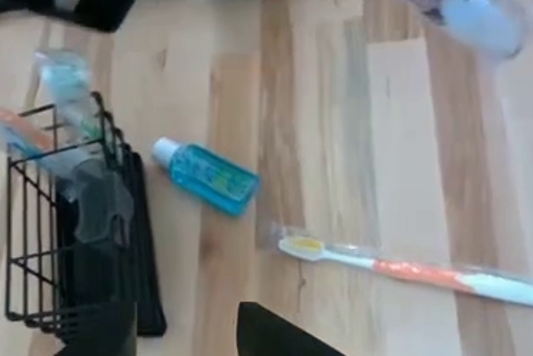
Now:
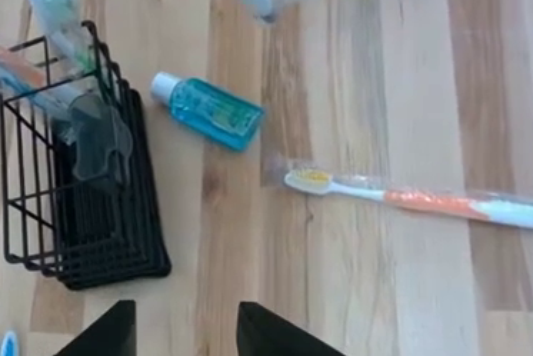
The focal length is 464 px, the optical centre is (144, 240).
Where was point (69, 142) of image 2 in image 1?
[71, 199]
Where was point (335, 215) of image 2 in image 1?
[326, 281]
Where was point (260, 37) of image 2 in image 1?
[257, 109]
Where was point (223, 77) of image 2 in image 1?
[221, 145]
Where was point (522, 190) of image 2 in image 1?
[504, 266]
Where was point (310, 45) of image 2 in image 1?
[304, 118]
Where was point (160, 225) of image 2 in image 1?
[157, 284]
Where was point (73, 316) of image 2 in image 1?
out of view
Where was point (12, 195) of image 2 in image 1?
[15, 254]
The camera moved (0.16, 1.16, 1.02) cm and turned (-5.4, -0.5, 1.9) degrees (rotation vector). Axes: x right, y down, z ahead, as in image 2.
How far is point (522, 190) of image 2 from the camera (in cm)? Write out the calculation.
Match in image 1: (504, 266)
Lens distortion: too large to triangulate
Depth by eye ≈ 28.9 cm
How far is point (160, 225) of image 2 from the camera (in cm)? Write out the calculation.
Match in image 1: (157, 284)
Lens distortion: small
With the camera's turn undone = (157, 284) rotated by (5.4, 0.5, -1.9) degrees = (162, 240)
Shift in y = 240 − 225 = 15 px
Pixels from centre = 240 − 240 = 0 px
Depth = (focal length × move down − pixels from centre × move ahead) / shift = (464 × 1.16 − 0 × 1.02) / 15 = (538.24 − 0) / 15 = 538.24 / 15 = 35.9 cm
